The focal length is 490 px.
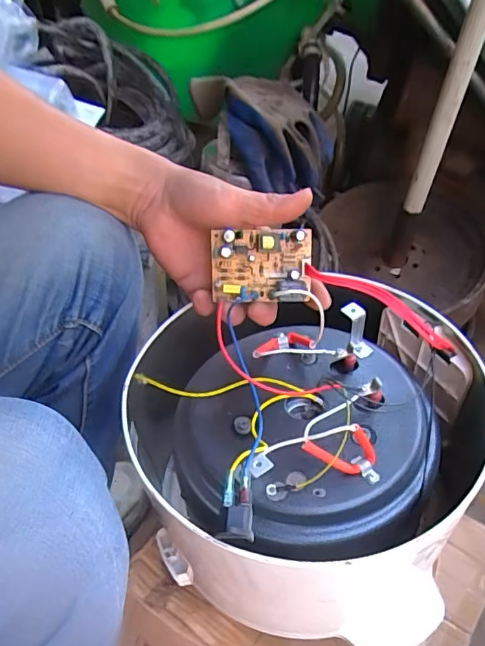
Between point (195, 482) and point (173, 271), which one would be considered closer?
point (195, 482)

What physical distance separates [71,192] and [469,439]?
398 millimetres

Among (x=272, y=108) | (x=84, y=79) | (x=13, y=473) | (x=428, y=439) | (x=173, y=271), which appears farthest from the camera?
(x=84, y=79)

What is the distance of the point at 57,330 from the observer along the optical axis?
37.8 centimetres

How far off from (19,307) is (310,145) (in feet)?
1.34

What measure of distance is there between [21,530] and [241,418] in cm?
21.5

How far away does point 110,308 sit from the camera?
0.40 m

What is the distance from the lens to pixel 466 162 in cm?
86.1

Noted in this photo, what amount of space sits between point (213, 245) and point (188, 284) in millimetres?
46

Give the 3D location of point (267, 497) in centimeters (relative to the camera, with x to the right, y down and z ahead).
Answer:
(1.7, 12.2, 33.1)

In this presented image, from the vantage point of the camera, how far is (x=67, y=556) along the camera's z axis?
18.7 cm

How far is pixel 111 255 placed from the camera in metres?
0.40

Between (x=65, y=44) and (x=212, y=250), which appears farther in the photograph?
(x=65, y=44)

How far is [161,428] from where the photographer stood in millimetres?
428

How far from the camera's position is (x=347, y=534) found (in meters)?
0.32

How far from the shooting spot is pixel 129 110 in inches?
30.85

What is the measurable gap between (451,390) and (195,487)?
22.8 cm

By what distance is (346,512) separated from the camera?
32.4 centimetres

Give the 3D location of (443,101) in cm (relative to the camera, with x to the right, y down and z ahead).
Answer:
(26.4, -28.4, 67.0)

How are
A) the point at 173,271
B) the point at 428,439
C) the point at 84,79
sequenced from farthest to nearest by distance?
the point at 84,79 → the point at 173,271 → the point at 428,439

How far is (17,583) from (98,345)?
0.25 metres

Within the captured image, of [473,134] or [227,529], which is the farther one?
[473,134]

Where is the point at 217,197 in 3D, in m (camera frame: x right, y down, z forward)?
(-0.017, -0.089, 0.370)
